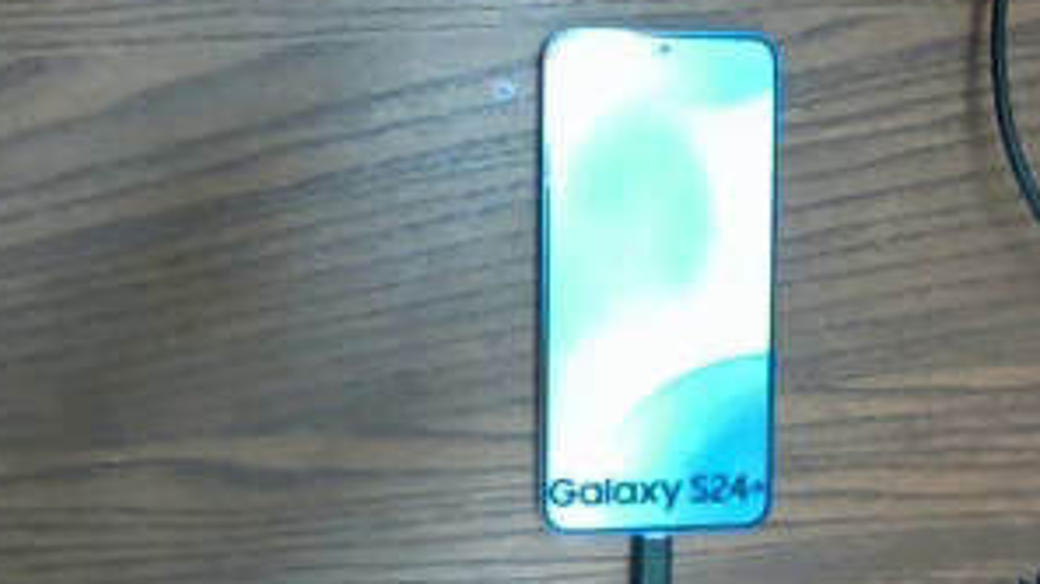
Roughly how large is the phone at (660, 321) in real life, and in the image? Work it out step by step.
Physical span: about 15.7 cm
Edge pixels: (660, 33), (660, 529)
Span in the image = 529 - 33 = 496 px
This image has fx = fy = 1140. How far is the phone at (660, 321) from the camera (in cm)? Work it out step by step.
Distance from the camera = focal length * physical span / span in the image = 1140 * 15.7 / 496 = 36.1 cm
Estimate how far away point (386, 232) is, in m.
0.355
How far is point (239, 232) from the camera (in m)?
0.349
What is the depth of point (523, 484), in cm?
36.5
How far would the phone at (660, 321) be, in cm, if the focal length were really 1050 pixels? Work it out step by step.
Distance from the camera = focal length * physical span / span in the image = 1050 * 15.7 / 496 = 33.2 cm
